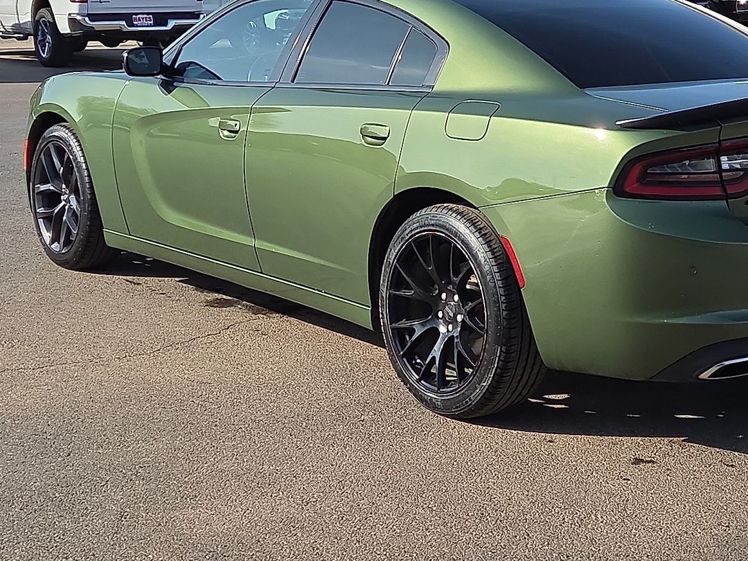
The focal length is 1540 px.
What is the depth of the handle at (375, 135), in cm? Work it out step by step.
Endpoints: (359, 133), (390, 133)
Physical size ≈ 10.7 cm
Size in pixels = 390 - 359 = 31 px
Distance from the camera = focal length × physical size / size in pixels = 1540 × 10.7 / 31 = 531.5 cm
